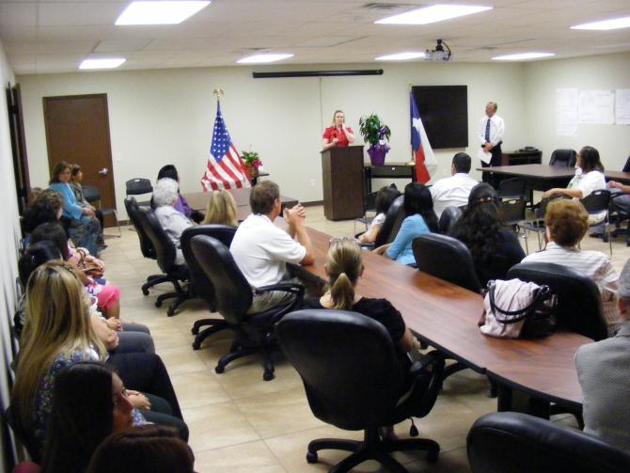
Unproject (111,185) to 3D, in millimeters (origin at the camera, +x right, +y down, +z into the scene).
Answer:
(-3166, -790, 10742)

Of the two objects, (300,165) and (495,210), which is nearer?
(495,210)

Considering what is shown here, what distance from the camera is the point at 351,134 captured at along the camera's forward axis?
1057 centimetres

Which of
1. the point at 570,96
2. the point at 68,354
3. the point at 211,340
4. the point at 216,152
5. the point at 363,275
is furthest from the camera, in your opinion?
the point at 570,96

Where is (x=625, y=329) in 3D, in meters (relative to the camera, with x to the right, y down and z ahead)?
(0.85, 0.25, 1.88)

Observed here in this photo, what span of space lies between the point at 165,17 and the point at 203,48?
2.61 meters

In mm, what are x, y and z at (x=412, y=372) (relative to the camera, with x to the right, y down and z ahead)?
(391, 548, 2777)

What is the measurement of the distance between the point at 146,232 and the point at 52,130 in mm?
5249

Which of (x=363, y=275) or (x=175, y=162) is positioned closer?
(x=363, y=275)

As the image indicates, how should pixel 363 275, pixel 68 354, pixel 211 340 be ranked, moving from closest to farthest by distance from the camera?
pixel 68 354, pixel 363 275, pixel 211 340

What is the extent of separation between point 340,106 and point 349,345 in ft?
32.1

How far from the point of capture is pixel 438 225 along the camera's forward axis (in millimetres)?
4754

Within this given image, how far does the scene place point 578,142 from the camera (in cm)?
1263

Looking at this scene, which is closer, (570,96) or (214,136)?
(214,136)

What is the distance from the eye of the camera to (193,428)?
145 inches

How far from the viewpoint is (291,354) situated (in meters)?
2.73

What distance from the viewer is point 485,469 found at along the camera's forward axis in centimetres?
175

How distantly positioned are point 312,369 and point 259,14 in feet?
11.5

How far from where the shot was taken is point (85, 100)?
10492 mm

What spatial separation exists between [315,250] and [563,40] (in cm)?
600

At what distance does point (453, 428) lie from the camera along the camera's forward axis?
352 centimetres

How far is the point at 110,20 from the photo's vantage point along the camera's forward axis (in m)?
5.24

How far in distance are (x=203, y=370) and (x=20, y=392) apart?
2251mm
